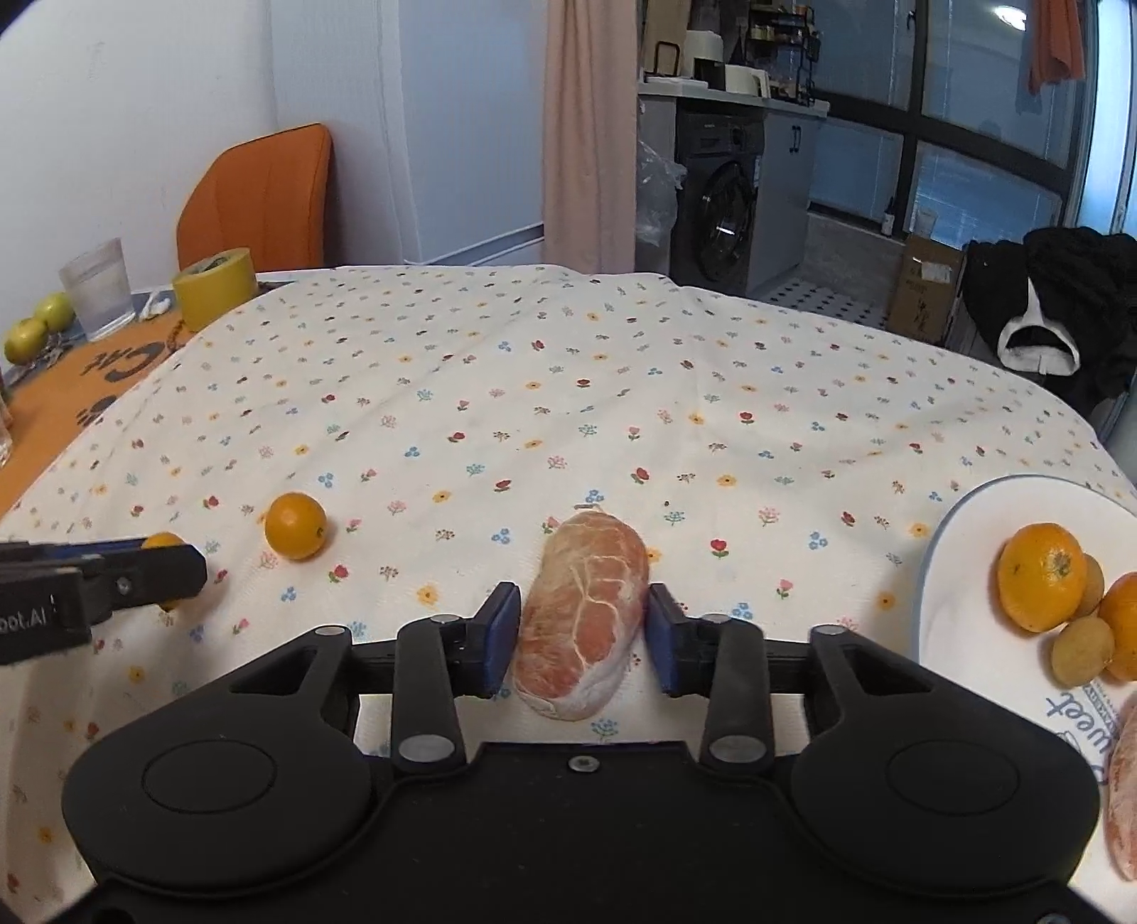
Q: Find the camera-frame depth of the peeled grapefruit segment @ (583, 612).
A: 13.1cm
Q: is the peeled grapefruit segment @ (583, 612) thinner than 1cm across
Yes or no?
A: No
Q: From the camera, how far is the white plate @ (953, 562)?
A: 14.1cm
